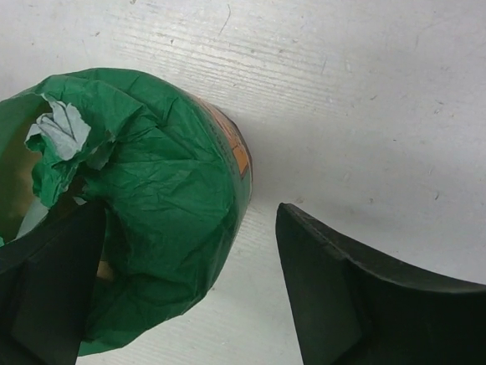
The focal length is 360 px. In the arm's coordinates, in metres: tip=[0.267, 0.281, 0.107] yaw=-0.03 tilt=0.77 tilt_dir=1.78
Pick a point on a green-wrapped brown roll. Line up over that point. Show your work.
Green-wrapped brown roll: pixel (155, 205)
Spot straight below the gripper: (188, 208)
Offset right in the picture ≈ -0.006 m
Offset up in the picture ≈ 0.007 m
Picture right, in the arm's axes = (cos(yaw), sin(yaw)) = (cos(-0.03), sin(-0.03)) = (1.000, -0.030)
Picture up, in the arm's axes = (-sin(yaw), cos(yaw)) = (0.030, 1.000)
Move = offset right × picture right + offset up × picture up = -0.006 × (1.000, -0.030) + 0.007 × (0.030, 1.000) = (-0.006, 0.007) m
Goal = tip + move = (0.267, 0.281) + (-0.006, 0.007) = (0.261, 0.288) m
Distance to move = √((-0.006)² + 0.007²) = 0.009 m
Lined up before moving (within 0.02 m)? 0.009 < 0.02, so yes
